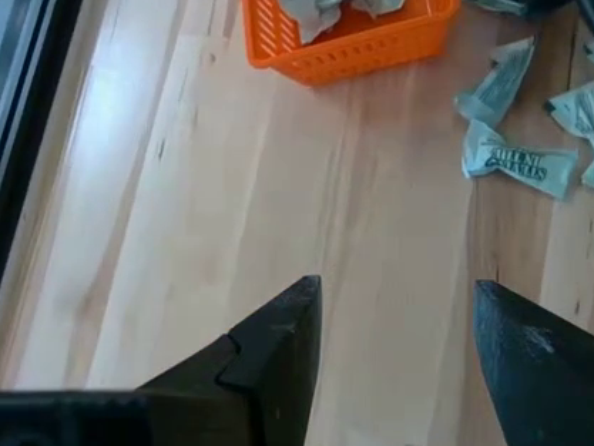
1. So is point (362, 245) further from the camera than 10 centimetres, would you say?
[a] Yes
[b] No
[a]
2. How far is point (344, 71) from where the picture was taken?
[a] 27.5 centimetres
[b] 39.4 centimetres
[a]
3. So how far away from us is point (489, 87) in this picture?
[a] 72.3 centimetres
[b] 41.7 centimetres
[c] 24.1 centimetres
[c]
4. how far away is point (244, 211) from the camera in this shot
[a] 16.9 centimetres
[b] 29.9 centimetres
[b]
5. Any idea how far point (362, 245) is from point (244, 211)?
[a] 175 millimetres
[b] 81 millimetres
[b]
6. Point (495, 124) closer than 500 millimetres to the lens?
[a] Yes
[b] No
[a]
